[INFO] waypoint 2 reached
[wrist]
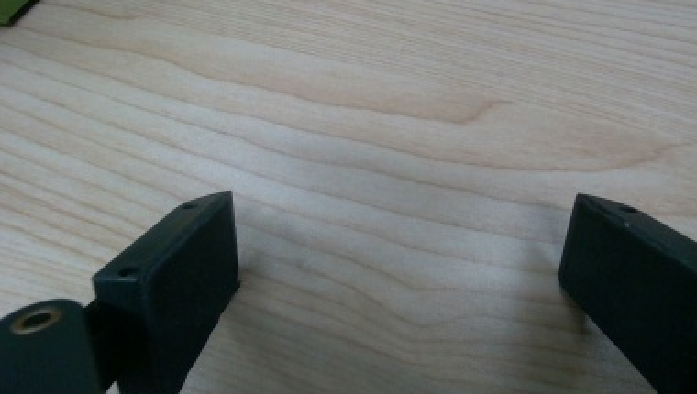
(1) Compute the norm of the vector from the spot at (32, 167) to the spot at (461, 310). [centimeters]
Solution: It comes to 12.8 centimeters.
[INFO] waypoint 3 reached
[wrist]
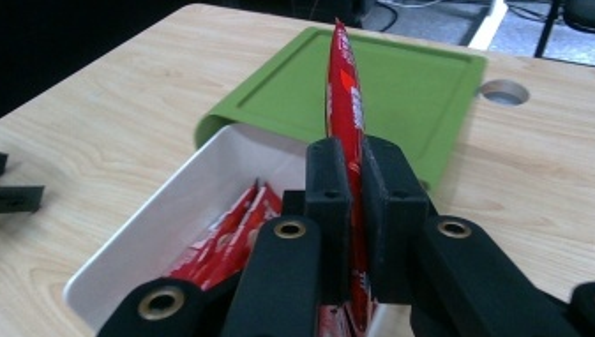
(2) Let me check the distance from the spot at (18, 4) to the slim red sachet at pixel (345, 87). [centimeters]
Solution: Looks like 111.4 centimeters.
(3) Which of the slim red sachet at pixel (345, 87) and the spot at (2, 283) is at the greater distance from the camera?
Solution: The spot at (2, 283) sits farther back.
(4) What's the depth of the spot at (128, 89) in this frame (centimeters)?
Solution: 51.0 centimeters or so.
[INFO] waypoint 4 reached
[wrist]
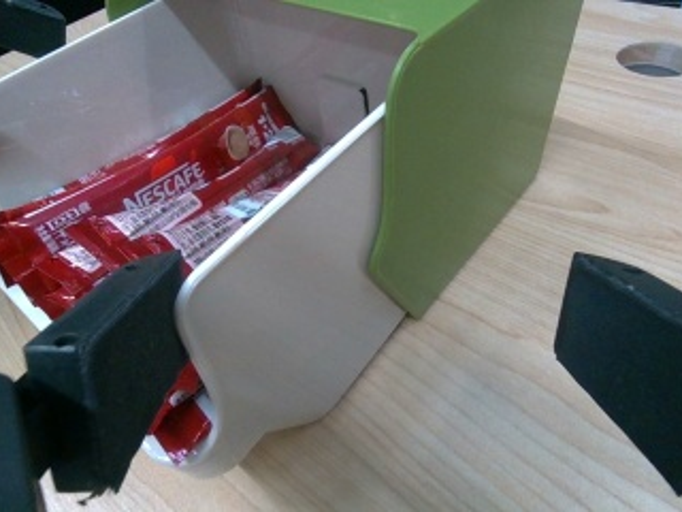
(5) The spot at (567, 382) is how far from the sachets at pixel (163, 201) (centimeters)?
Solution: About 17.8 centimeters apart.
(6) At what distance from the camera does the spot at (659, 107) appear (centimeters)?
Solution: Estimated at 29.5 centimeters.
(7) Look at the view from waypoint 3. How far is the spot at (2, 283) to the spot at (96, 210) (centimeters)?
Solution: I get 8.6 centimeters.
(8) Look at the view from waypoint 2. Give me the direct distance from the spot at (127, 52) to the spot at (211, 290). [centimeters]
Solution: I'd say 10.6 centimeters.
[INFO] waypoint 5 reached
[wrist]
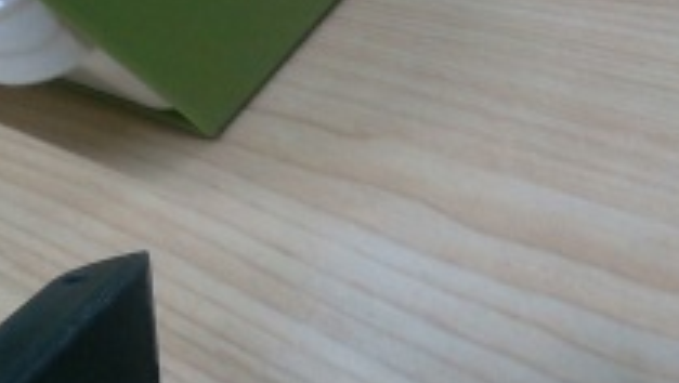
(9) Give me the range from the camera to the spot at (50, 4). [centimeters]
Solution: 14.3 centimeters, roughly.
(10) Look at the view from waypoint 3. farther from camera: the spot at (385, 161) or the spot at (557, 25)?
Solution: The spot at (557, 25) is further away.
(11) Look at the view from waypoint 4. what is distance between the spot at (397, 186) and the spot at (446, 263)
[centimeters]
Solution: That's roughly 7.7 centimeters.
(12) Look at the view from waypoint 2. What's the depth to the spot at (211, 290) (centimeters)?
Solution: Looks like 7.8 centimeters.
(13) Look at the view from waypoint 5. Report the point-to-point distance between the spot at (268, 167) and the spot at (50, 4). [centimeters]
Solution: Around 6.9 centimeters, point to point.
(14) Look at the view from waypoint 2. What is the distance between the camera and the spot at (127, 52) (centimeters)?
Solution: I'd estimate 14.0 centimeters.
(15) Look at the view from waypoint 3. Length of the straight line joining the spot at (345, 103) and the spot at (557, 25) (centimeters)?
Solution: About 196.8 centimeters apart.
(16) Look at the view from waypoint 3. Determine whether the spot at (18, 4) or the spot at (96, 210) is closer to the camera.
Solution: The closer one is the spot at (96, 210).
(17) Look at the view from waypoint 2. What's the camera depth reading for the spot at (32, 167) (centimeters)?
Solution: Estimated at 11.9 centimeters.
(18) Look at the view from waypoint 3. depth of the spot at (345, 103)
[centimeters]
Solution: 11.9 centimeters from the camera.
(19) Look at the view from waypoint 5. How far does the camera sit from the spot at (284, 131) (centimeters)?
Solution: Roughly 20.2 centimeters from the viewpoint.
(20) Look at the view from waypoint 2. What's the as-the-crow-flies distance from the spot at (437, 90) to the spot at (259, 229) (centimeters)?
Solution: Close to 7.1 centimeters.
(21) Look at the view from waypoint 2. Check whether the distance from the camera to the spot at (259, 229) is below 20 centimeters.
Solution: Yes.
